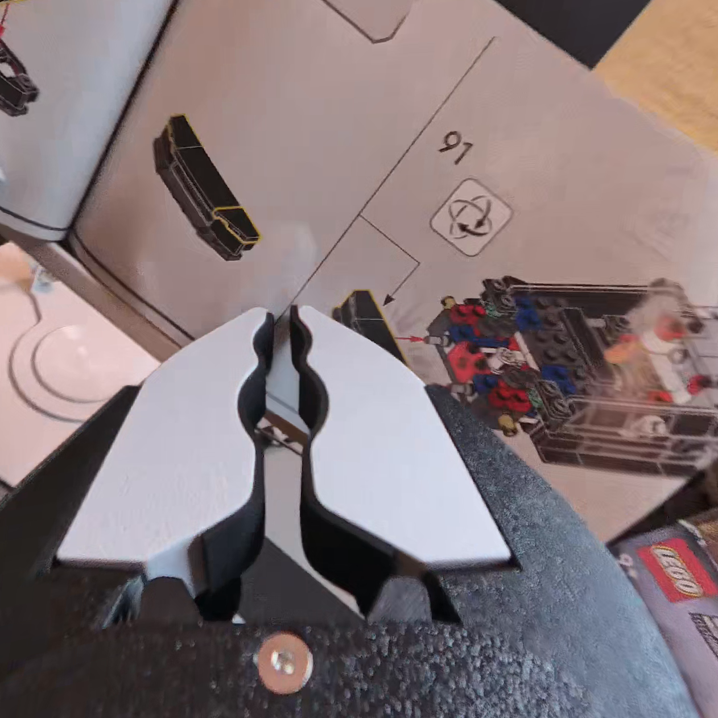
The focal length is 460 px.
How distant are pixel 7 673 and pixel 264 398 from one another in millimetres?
65

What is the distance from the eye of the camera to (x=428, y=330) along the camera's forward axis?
0.135 m

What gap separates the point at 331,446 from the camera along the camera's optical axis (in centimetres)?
8.2

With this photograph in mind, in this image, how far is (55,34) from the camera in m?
0.108

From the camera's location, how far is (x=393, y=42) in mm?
116

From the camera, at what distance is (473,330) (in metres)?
0.133

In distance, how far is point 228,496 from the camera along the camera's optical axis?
70 millimetres

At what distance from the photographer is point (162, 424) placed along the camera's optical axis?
0.082 meters

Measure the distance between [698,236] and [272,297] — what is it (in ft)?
0.343

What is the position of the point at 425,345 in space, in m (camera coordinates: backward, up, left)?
(-0.136, 0.004, -0.018)

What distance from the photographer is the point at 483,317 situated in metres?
0.132

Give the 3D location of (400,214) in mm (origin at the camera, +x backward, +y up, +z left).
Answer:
(-127, 39, -11)

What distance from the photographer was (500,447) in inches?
3.44

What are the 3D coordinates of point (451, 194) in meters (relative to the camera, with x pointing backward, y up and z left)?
(-0.124, 0.043, -0.023)
